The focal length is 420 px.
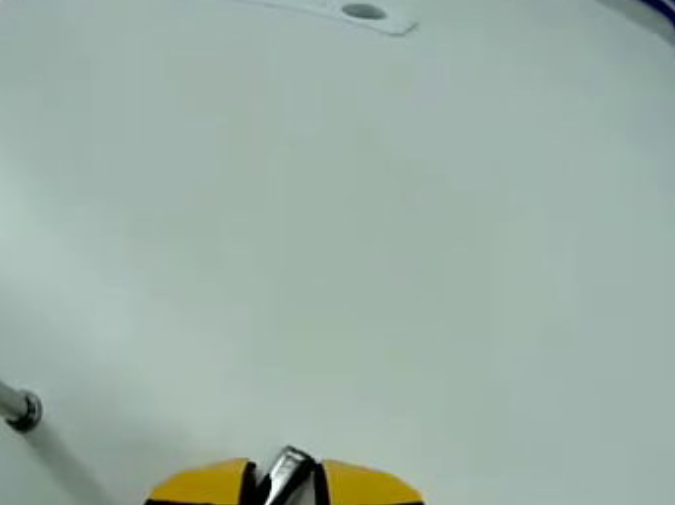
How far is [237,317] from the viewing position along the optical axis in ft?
0.492

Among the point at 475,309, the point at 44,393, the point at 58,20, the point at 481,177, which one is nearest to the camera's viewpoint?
the point at 44,393

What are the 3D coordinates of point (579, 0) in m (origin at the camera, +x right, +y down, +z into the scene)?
(0.446, -0.445, 0.544)

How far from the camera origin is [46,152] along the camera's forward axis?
19.9 centimetres

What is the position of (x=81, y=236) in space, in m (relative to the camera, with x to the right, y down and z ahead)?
(-0.117, -0.008, 0.165)

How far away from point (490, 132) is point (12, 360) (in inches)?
10.90

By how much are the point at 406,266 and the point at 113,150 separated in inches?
6.59

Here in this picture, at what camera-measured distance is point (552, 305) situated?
16.6cm

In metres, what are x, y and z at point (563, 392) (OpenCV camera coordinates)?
(0.093, 0.054, 0.143)

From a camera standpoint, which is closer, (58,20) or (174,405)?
(174,405)

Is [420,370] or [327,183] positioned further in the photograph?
[327,183]

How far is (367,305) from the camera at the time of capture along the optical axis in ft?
0.520

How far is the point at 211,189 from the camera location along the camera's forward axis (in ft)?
0.614

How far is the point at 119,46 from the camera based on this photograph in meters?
0.280

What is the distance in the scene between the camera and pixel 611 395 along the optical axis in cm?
14.2

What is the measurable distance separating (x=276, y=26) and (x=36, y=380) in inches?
11.96

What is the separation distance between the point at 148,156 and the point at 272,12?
20.9 centimetres

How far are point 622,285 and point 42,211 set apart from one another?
0.986 ft

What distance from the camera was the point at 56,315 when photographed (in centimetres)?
14.1

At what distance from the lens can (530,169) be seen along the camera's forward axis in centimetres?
21.8

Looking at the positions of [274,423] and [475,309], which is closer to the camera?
[274,423]

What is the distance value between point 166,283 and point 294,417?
0.242 feet

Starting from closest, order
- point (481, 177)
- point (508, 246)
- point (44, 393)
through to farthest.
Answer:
point (44, 393) → point (508, 246) → point (481, 177)
